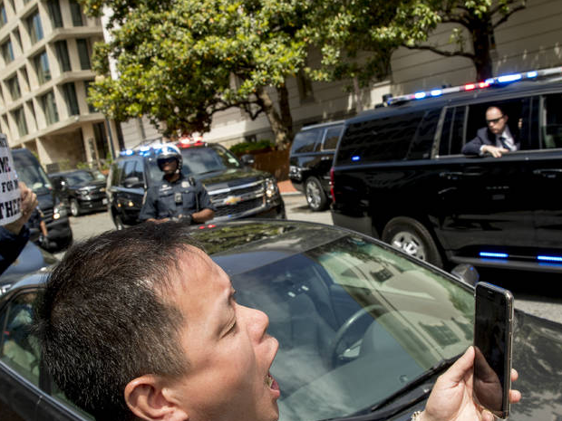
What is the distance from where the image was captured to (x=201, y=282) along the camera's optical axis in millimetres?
1190

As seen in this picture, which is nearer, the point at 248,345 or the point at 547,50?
the point at 248,345

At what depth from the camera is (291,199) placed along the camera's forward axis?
18.9m

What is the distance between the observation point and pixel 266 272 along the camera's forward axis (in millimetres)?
3212

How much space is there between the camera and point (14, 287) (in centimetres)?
414

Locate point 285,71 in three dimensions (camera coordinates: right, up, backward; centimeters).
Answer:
(13, 403, -2045)

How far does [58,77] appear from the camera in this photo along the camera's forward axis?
48.1 meters

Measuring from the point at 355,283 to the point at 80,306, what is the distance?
231 centimetres

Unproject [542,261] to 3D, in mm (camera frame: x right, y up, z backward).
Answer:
(2398, -472, -6467)

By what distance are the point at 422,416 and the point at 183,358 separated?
1.97 ft

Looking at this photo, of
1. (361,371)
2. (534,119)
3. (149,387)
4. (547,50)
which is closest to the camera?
(149,387)

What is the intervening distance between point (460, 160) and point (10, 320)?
15.4ft

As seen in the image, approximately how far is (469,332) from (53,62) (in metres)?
49.5

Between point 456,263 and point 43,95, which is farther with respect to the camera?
point 43,95

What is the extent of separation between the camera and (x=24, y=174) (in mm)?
15751

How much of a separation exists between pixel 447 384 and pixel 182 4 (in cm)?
2109

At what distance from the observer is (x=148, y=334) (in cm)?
113

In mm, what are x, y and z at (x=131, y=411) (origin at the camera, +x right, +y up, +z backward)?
(-253, -342, -1146)

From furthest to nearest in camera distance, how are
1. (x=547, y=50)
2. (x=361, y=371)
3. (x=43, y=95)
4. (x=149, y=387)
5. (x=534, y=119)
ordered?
(x=43, y=95) > (x=547, y=50) > (x=534, y=119) > (x=361, y=371) > (x=149, y=387)

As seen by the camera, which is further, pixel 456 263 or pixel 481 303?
pixel 456 263

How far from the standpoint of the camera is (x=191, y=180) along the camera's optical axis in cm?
820

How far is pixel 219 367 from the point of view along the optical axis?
1.17 metres

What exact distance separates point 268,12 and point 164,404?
20.2 metres
